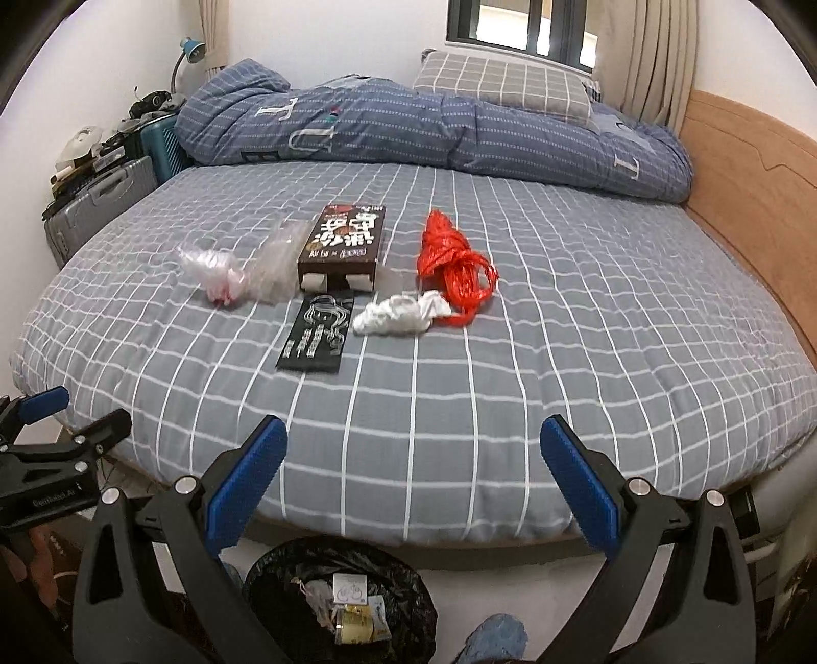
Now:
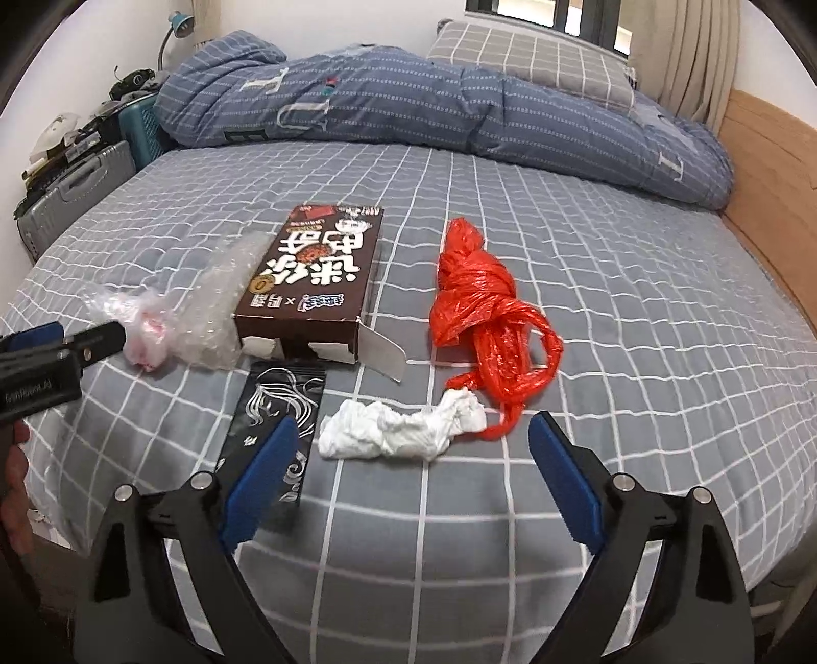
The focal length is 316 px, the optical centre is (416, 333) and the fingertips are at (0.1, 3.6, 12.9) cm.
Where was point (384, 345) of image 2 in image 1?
[391, 275]
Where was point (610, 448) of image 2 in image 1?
[542, 342]
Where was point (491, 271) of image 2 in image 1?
[453, 235]
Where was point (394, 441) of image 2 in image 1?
[398, 311]
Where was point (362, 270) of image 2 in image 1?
[376, 239]
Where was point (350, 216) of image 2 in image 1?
[364, 211]
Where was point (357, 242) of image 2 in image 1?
[371, 225]
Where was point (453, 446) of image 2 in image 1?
[433, 327]
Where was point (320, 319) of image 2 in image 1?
[353, 261]
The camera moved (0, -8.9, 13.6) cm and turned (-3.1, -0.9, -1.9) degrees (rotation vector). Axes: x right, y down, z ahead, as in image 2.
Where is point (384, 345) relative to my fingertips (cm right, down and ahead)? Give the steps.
In image 1: (391, 275)
Lens distortion: small
With the camera's turn undone = (391, 275) rotated by (3.1, 0.9, 1.9) degrees = (398, 256)
Disparity in y = 256 − 345 = -89 px
Pixels from centre = 256 − 333 = -77 px
Depth = (focal length × move down − pixels from centre × move ahead) / disparity = (316 × (-8.9) − (-77) × 13.6) / (-89) = (-2812.4 − (-1047.2)) / (-89) = -1765.2 / (-89) = 19.8 cm
Right of the camera = (x − centre x) × depth / focal length = (384 − 416) × 19.8 / 316 = -2.0 cm
Down from the camera = (y − centre y) × depth / focal length = (345 − 333) × 19.8 / 316 = 0.8 cm
From the fingertips = (right, down, depth) − fingertips = (-2.0, 0.8, 19.8) − (0.1, 3.6, 12.9) = (-2.1, -2.8, 6.9) cm
Between the fingers? no
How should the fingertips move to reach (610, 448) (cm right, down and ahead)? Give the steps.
In image 1: (542, 342)
Lens distortion: too large to triangulate
Depth by eye ≈ 18.5 cm
Right of the camera ≈ 14.1 cm
Down from the camera ≈ 8.4 cm
From the fingertips = (right, down, depth) − fingertips = (14.1, 8.4, 18.5) − (0.1, 3.6, 12.9) = (14.0, 4.8, 5.6) cm
Between the fingers? no
